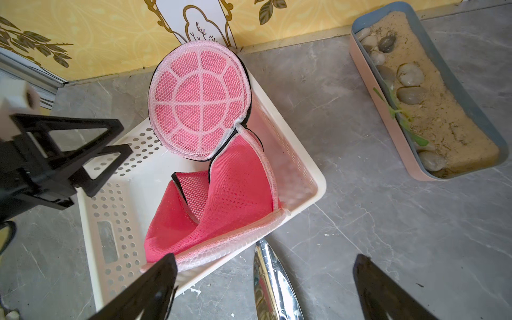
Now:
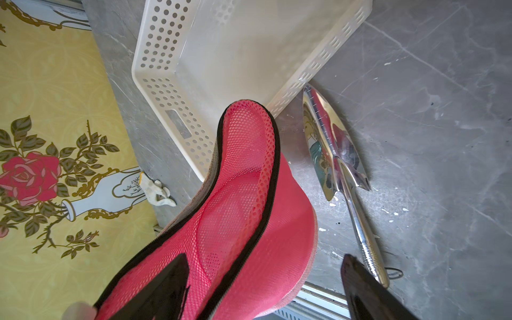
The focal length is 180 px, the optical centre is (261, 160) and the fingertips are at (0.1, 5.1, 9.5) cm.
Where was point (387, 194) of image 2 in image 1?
out of view
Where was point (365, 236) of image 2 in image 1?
out of view
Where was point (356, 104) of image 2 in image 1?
[303, 262]
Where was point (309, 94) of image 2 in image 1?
[261, 245]
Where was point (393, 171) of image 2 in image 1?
out of view
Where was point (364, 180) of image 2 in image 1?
out of view
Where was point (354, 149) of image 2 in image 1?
[301, 312]
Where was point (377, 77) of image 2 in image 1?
[319, 243]
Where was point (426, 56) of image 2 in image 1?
[352, 237]
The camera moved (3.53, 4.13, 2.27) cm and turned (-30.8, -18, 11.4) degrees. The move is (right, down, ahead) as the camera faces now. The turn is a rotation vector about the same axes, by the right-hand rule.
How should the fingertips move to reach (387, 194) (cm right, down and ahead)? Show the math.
Match in image 1: out of view, so can't triangulate
Depth ~ 25.4 cm
Right of the camera ~ 17.7 cm
Down from the camera ~ 4.5 cm
From the fingertips = (right, down, depth) - fingertips = (17.7, 4.5, 25.4) - (0.1, 5.1, 9.5) = (17.6, -0.6, 15.9) cm
Is that point where the fingertips would close? no
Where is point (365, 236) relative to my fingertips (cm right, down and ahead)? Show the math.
Match in image 1: out of view, so can't triangulate
Depth ~ 26.7 cm
Right of the camera ~ 15.4 cm
Down from the camera ~ 10.4 cm
From the fingertips = (right, down, depth) - fingertips = (15.4, 10.4, 26.7) - (0.1, 5.1, 9.5) = (15.3, 5.3, 17.2) cm
Is that point where the fingertips would close? no
